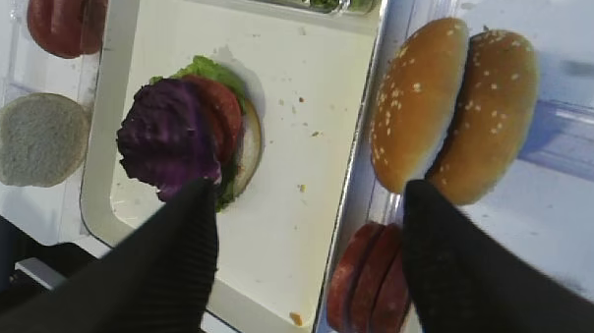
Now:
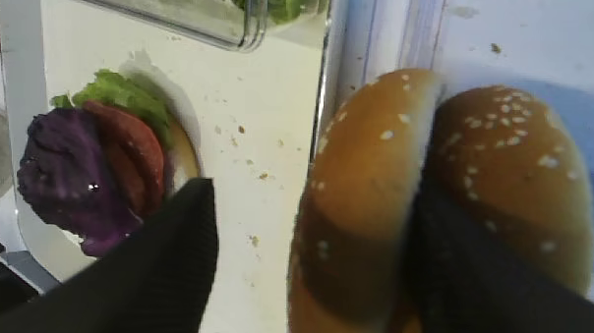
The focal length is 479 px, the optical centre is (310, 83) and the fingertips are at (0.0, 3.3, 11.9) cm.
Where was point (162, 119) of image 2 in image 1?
[240, 93]
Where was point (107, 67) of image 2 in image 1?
[201, 54]
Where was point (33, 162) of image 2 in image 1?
[137, 119]
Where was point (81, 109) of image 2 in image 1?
[182, 80]
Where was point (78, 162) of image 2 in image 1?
[180, 115]
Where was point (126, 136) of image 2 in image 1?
[215, 100]
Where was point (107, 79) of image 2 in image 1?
[203, 61]
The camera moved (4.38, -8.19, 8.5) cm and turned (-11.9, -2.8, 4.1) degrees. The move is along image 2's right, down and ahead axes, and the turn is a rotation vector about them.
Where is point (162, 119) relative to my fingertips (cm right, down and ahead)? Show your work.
Same point in image 1: (240, 93)
Lens distortion: small
With the camera's turn undone = (240, 93) rotated by (11.9, 2.8, -4.1) degrees = (260, -3)
Parallax in y = -3 - 119 = -122 px
Pixels from centre = -3 - 83 = -86 px
Depth = (focal length · move down - pixels from centre · move ahead) / parallax = (479 · (-8.19) - (-86) · 8.5) / (-122) = (-3923.01 - (-731)) / (-122) = -3192.01 / (-122) = 26.2 cm
Right of the camera = (x - centre x) · depth / focal length = (162 - 310) · 26.2 / 479 = -8.1 cm
Down from the camera = (y - centre y) · depth / focal length = (119 - 83) · 26.2 / 479 = 2.0 cm
Offset = (right, down, depth) - fingertips = (-8.1, 2.0, 26.2) - (0.0, 3.3, 11.9) = (-8.1, -1.3, 14.3) cm
Between the fingers? no
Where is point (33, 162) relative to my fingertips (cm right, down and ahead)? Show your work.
Same point in image 1: (137, 119)
Lens distortion: small
With the camera's turn undone = (137, 119) rotated by (11.9, 2.8, -4.1) degrees = (162, 31)
Parallax in y = 31 - 162 = -131 px
Pixels from centre = 31 - 83 = -52 px
Depth = (focal length · move down - pixels from centre · move ahead) / parallax = (479 · (-8.19) - (-52) · 8.5) / (-131) = (-3923.01 - (-442)) / (-131) = -3481.01 / (-131) = 26.6 cm
Right of the camera ≈ -15.2 cm
Down from the camera ≈ 4.3 cm
Offset = (right, down, depth) - fingertips = (-15.2, 4.3, 26.6) - (0.0, 3.3, 11.9) = (-15.2, 1.0, 14.7) cm
Between the fingers? no
